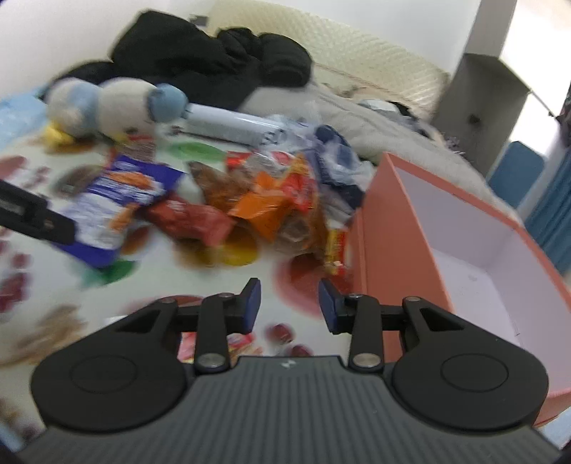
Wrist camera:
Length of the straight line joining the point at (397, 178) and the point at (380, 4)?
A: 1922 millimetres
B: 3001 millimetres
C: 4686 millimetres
A

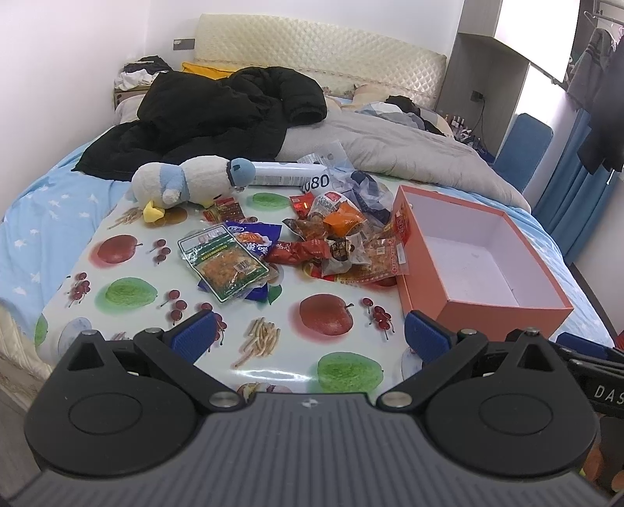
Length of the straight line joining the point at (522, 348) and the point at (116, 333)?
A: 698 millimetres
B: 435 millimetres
B

